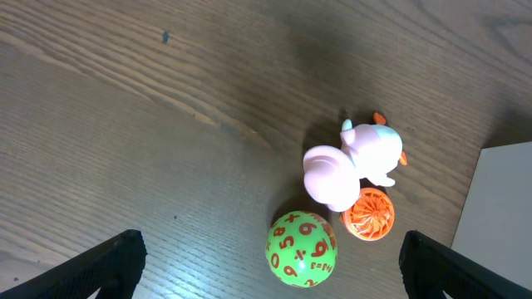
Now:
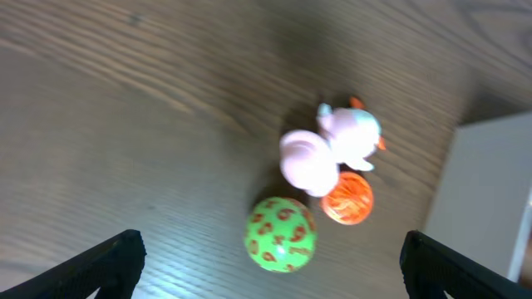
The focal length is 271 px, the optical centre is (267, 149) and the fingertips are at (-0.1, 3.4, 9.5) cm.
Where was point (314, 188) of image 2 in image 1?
[336, 204]
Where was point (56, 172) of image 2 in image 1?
[88, 179]
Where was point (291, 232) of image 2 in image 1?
[312, 246]
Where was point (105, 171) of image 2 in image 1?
[133, 180]
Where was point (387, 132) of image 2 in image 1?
[411, 148]
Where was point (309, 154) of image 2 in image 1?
[331, 169]
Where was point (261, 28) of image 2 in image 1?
[285, 45]
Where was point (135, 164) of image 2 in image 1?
[162, 174]
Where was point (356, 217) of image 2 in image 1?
[376, 233]
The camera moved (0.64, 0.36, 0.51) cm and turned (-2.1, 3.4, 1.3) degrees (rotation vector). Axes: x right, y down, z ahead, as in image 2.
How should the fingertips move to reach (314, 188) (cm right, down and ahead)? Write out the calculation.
In image 1: (336, 204)
Lens distortion: small
Without the rotation = (336, 204) rotated by (2.1, -3.4, -1.3) degrees = (320, 192)
Parallax in x = 320 - 314 = 6 px, too small to triangulate
Depth ≈ 25.3 cm
Right of the camera = (x - centre x) × depth / focal length = (314 - 267) × 25.3 / 271 = 4.4 cm
Down from the camera = (y - centre y) × depth / focal length = (188 - 149) × 25.3 / 271 = 3.6 cm
Offset = (right, down, depth) - fingertips = (4.4, 3.6, 25.3) - (-0.1, 3.4, 9.5) = (4.5, 0.2, 15.8) cm
Would the fingertips close on that exact spot? no
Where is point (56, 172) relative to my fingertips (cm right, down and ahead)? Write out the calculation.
In image 1: (88, 179)
Lens distortion: small
Without the rotation = (88, 179) rotated by (2.1, -3.4, -1.3) degrees = (65, 174)
Parallax in x = 65 - 56 = 9 px, too small to triangulate
Depth ≈ 26.0 cm
Right of the camera ≈ -20.5 cm
Down from the camera ≈ 2.2 cm
Offset = (right, down, depth) - fingertips = (-20.5, 2.2, 26.0) - (-0.1, 3.4, 9.5) = (-20.4, -1.2, 16.5) cm
Would the fingertips close on that exact spot? no
